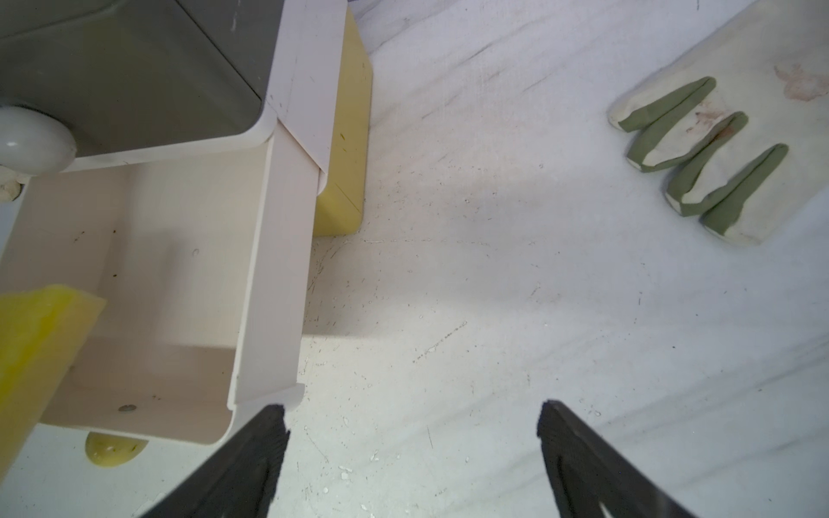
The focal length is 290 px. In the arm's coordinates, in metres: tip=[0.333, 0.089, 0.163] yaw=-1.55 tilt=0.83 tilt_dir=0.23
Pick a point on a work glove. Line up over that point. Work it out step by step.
Work glove: at (700, 160)
Spot straight below the gripper: (451, 386)
Gap right in the picture ≈ 0.201 m
Gap up in the picture ≈ 0.158 m
Picture right, in the arm's axes = (cos(yaw), sin(yaw)) = (cos(-1.55), sin(-1.55)) = (0.021, -1.000)
Picture up, in the arm's axes = (-sin(yaw), cos(yaw)) = (1.000, 0.021)
Move = gap right × picture right + gap up × picture up = 0.201 × (0.021, -1.000) + 0.158 × (1.000, 0.021) = (0.162, -0.198) m
Target = tip + move = (0.333, 0.089) + (0.162, -0.198) = (0.495, -0.109) m
Length of the move = √(0.162² + (-0.198)²) = 0.256 m
Lined up already (within 0.02 m)? 0.256 ≥ 0.02, so no
